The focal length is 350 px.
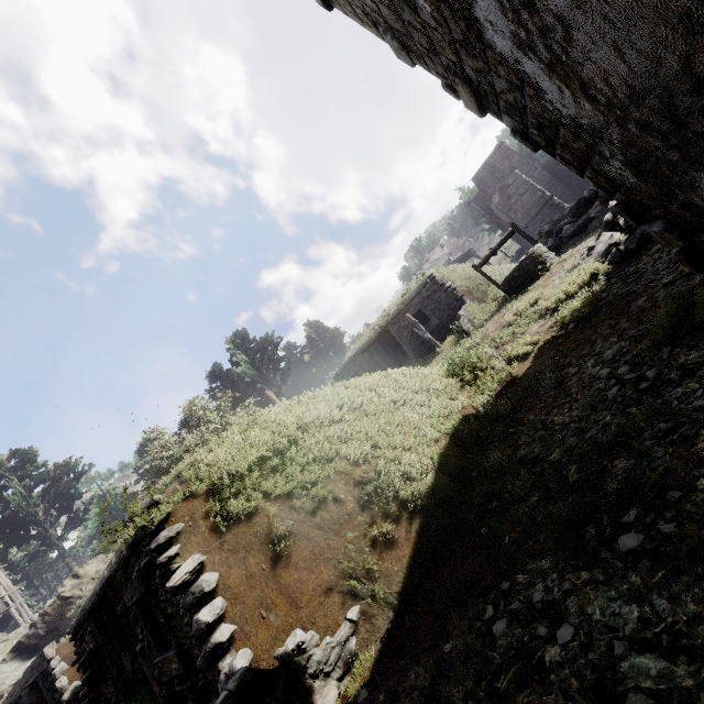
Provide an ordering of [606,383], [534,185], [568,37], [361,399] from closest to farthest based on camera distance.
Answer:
1. [568,37]
2. [606,383]
3. [361,399]
4. [534,185]

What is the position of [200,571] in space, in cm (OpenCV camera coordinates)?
(-179, 260, 417)

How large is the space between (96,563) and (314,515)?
20235 mm

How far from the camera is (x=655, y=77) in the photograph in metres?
1.91

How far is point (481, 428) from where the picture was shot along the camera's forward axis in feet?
21.1

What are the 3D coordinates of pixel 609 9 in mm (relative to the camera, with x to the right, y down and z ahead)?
(1252, -1663, 1708)

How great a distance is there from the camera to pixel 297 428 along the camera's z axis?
618cm

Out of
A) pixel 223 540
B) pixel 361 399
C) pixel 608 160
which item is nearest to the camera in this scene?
pixel 608 160

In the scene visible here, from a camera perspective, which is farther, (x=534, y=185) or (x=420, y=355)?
(x=534, y=185)

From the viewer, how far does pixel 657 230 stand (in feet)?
12.7

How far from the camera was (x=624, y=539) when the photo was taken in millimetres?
2732

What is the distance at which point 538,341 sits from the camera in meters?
7.83

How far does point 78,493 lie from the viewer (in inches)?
1248

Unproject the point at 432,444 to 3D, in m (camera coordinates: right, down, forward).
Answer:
(1.43, 1.64, 6.23)

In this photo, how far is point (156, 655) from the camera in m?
5.38

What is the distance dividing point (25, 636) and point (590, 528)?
24.7 metres

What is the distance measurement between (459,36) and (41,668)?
17051 millimetres

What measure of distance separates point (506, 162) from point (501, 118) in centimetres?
3541

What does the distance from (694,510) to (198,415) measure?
60.2 ft

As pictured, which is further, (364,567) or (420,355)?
(420,355)

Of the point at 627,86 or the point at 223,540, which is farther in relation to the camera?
the point at 223,540

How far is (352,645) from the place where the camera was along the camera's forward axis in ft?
12.9

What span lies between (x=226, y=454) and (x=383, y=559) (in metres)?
2.83
